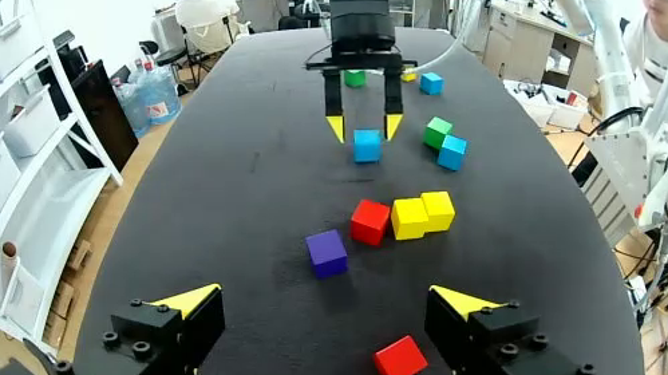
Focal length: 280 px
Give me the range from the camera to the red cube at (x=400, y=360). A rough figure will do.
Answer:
7 inches
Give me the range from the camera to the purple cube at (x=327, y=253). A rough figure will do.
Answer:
10 inches
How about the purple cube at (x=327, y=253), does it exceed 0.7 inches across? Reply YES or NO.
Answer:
YES
